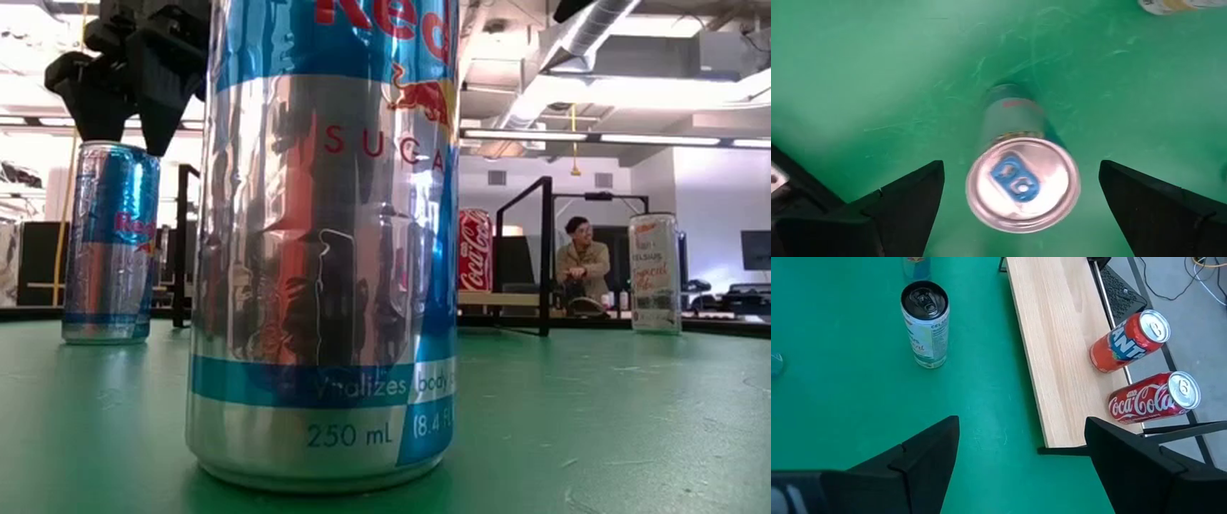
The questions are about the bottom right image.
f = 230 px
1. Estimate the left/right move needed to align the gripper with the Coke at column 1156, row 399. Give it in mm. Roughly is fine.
right by 206
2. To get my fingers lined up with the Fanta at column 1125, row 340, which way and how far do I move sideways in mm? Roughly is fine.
right by 178
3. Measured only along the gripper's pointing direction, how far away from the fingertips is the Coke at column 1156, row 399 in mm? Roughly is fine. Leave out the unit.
199
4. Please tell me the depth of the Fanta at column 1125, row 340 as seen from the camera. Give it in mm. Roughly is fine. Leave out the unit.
349
